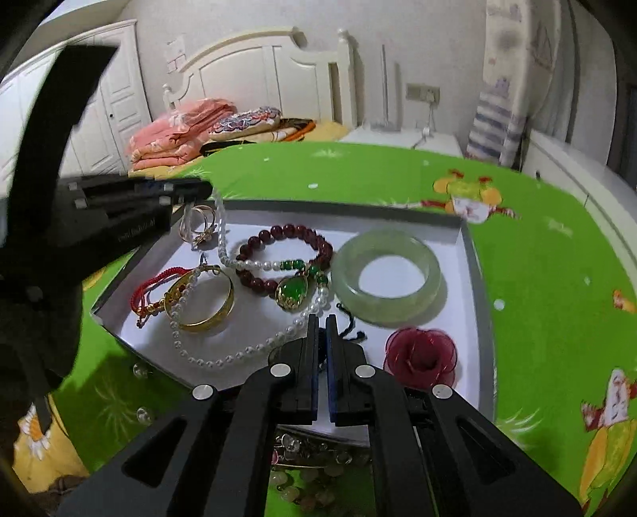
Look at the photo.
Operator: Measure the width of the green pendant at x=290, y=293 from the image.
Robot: It measures about 0.8 in.
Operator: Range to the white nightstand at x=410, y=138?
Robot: Somewhere near 36.2 in.
